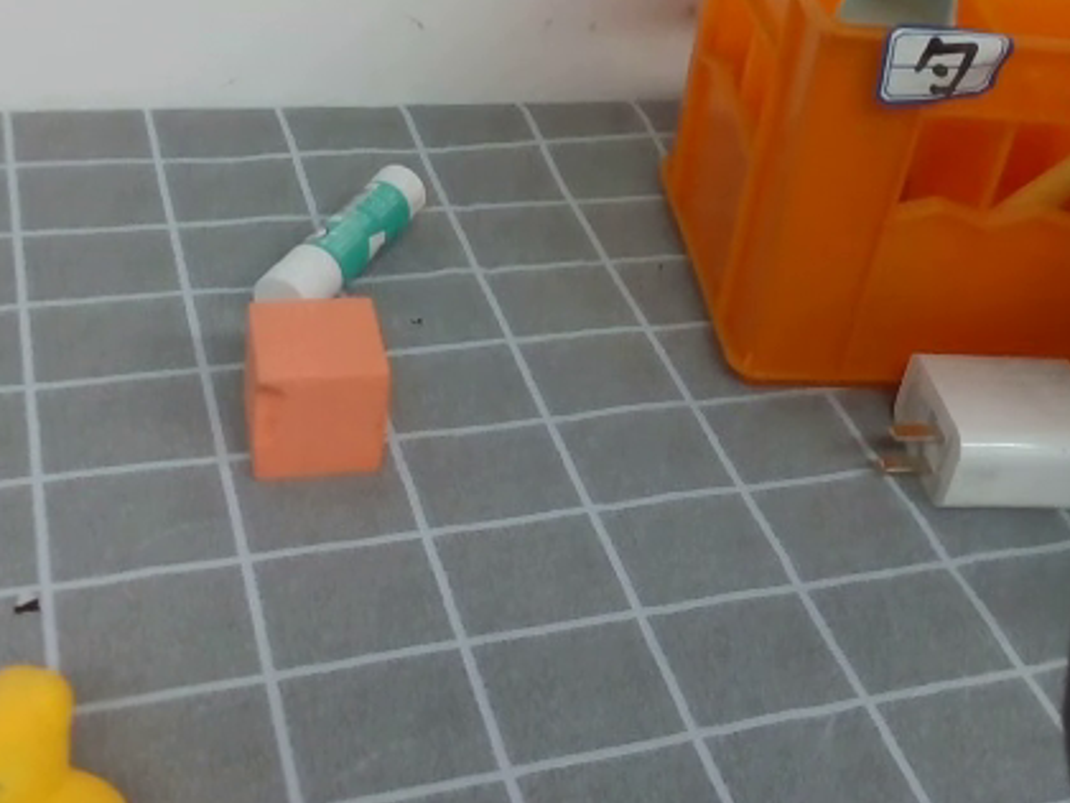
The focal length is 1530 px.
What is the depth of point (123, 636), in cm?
39.4
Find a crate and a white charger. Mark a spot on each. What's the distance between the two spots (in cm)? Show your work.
Crate: pixel (852, 243), depth ≈ 48.4 cm
White charger: pixel (994, 432), depth ≈ 46.3 cm
Offset across the image ≈ 6.9 cm
Depth offset = 48.4 - 46.3 = 2.1 cm
Distance = sqrt(offset across the image^2 + depth offset^2) = sqrt(6.9^2 + 2.1^2) = 7.2 cm
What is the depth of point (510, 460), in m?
0.468
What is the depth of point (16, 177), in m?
0.565
